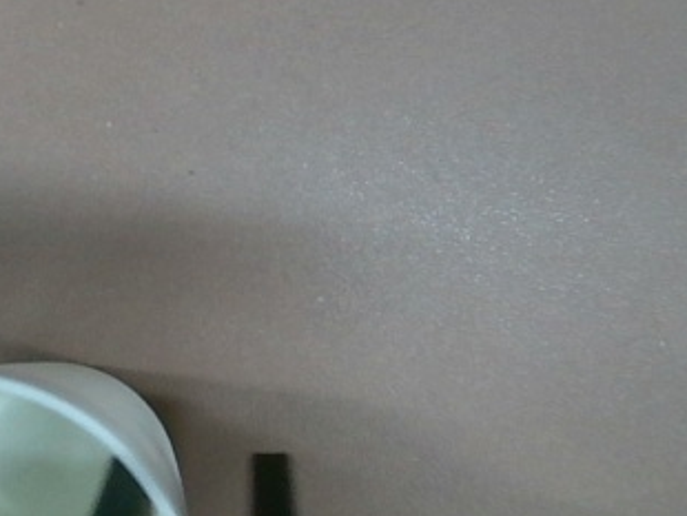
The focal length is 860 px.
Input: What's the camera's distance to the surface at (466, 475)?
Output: Approx. 21.1 cm
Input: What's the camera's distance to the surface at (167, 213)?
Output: Approx. 19.9 cm
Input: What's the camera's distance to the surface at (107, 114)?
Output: Approx. 19.7 cm
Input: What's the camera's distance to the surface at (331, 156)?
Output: Approx. 20.5 cm
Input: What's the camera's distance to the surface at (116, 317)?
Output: Approx. 19.8 cm
